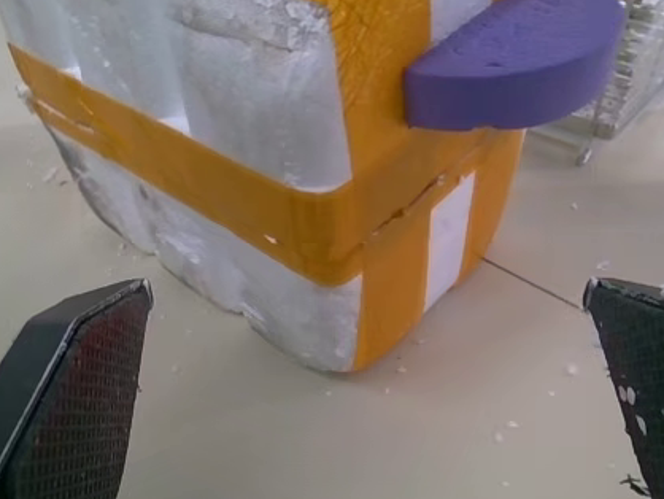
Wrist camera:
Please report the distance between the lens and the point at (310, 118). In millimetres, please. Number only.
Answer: 192
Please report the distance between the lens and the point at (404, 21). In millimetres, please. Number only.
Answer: 195
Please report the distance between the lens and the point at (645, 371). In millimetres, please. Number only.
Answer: 89
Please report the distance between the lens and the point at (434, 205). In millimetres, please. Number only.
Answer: 275
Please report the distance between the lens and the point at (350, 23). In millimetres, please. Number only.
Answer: 177
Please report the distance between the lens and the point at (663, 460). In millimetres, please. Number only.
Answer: 84
